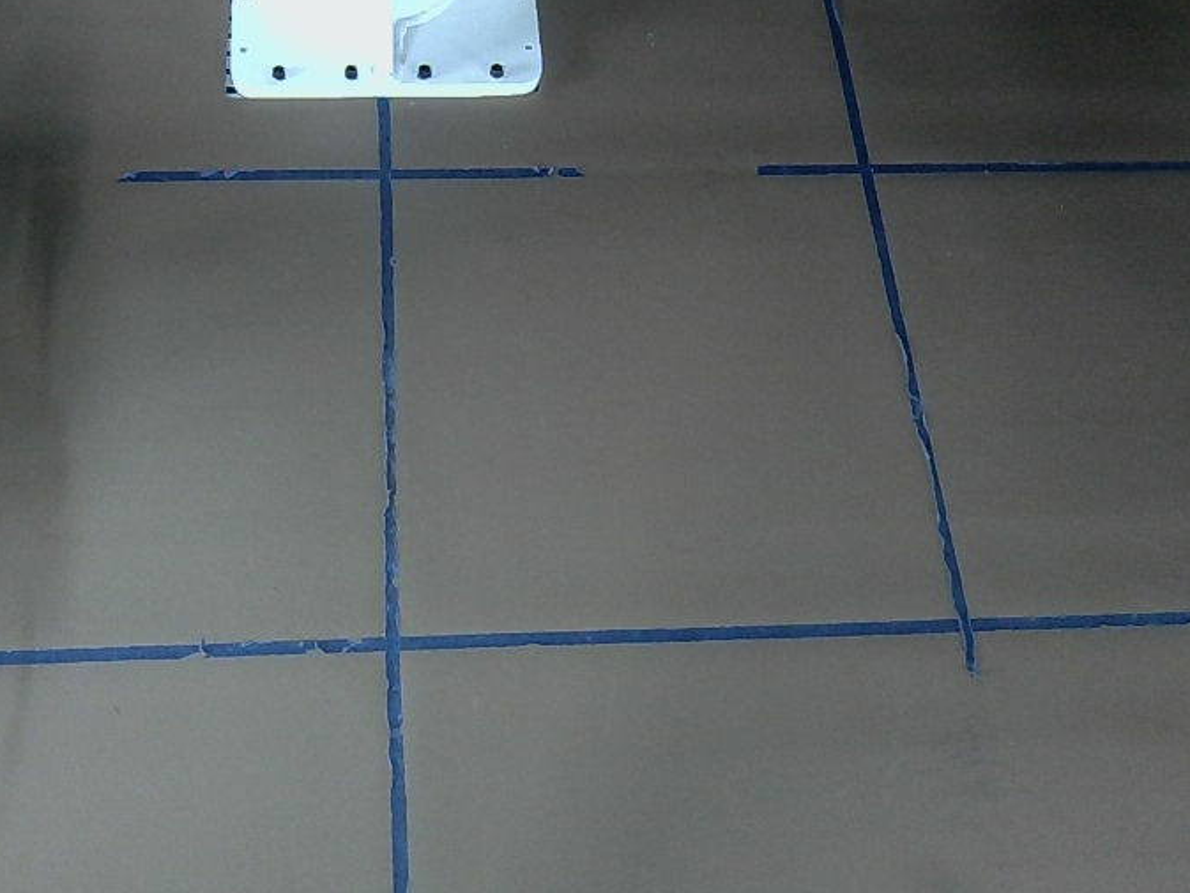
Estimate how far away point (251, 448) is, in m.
0.888
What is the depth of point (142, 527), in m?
0.858
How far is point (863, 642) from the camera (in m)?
0.847
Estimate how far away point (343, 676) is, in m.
0.817
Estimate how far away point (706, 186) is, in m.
1.006
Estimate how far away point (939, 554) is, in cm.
88.3
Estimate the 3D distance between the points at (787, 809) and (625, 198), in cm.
49.5
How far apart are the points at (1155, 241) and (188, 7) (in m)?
0.840
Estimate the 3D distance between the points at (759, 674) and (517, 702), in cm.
16.9
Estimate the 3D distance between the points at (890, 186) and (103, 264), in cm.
64.2
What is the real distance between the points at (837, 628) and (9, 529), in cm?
58.3
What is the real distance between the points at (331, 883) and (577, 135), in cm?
62.4
